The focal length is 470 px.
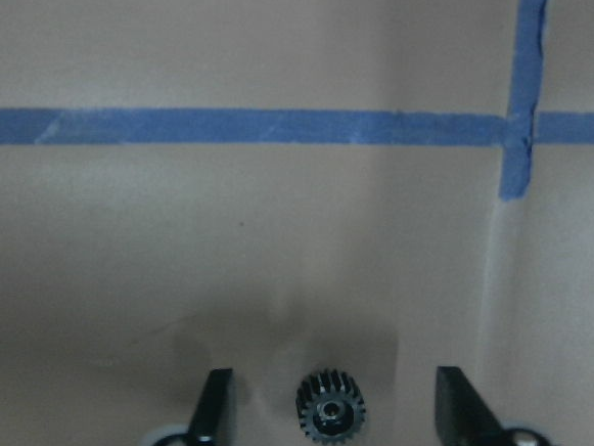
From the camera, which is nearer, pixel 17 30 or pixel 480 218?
pixel 17 30

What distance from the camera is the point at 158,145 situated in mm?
138

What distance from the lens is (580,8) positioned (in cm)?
14.2

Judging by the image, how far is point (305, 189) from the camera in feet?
0.48

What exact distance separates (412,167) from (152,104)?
8.0 centimetres

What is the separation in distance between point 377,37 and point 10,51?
10.3 cm

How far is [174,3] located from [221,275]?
0.262 feet

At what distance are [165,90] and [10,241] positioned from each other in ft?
0.21

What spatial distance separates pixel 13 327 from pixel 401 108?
136 mm

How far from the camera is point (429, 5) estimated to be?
0.449 feet

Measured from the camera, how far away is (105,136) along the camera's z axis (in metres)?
0.14

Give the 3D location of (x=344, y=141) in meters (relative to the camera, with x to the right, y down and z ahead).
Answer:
(0.014, -0.025, 0.143)

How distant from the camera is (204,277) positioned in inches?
5.83

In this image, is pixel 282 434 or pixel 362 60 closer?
pixel 362 60

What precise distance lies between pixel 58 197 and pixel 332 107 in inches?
3.34

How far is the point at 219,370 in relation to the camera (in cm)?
15.0

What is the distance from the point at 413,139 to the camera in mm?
145

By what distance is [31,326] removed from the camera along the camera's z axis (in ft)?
0.48

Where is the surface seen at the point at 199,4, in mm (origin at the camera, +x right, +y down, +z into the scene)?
(-27, -61, 131)

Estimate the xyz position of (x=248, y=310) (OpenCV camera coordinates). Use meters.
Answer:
(-0.015, 0.028, 0.152)
